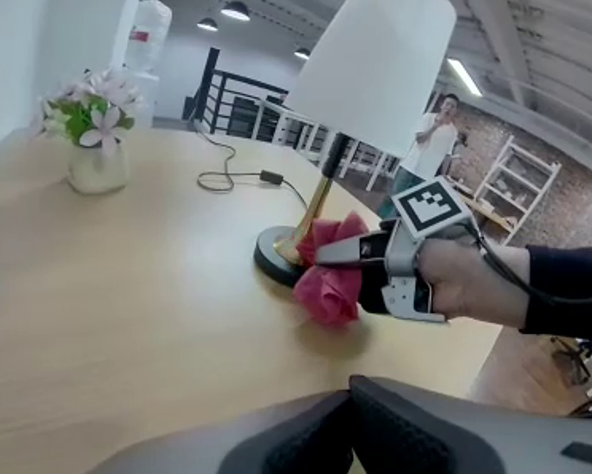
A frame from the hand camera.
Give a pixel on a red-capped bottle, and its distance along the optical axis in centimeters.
Can't see any red-capped bottle
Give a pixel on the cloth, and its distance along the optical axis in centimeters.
(330, 287), 26.8 centimetres
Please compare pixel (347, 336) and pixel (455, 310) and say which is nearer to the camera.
pixel (455, 310)
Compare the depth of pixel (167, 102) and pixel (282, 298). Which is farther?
pixel (167, 102)
